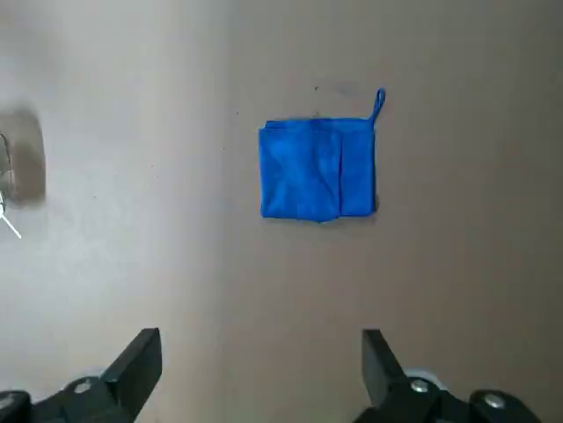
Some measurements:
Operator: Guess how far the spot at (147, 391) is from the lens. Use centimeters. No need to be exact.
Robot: I'd estimate 12 centimeters.
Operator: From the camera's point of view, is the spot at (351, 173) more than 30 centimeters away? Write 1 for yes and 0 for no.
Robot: 1
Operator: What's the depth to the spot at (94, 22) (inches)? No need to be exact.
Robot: I'd estimate 19 inches.
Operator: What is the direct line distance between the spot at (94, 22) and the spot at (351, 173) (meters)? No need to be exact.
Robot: Best guess: 0.44 meters.
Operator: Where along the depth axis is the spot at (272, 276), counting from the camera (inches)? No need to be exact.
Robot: The camera is 22 inches from the spot at (272, 276).
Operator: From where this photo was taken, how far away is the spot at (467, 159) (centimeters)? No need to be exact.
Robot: It's 50 centimeters away.
